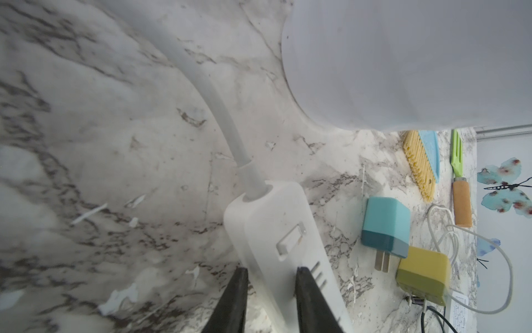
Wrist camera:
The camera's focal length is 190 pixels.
The remaining forward travel before the fingers are even with the teal adapter at [386, 224] is 6 centimetres.
The gripper, to aim squarely at the olive adapter at [422, 277], must move in the image down.
In the plane at right angles to the fingers, the tool must move to align with the power strip by 0 centimetres to the right and 3 centimetres up.
The forward distance from the fingertips along the gripper's axis to the olive adapter at [422, 277] is 7 centimetres.
The z-distance from the camera to the power strip is 8 centimetres.
Lining my fingers up with the olive adapter at [422, 277] takes a sideways move of 17 centimetres to the right.
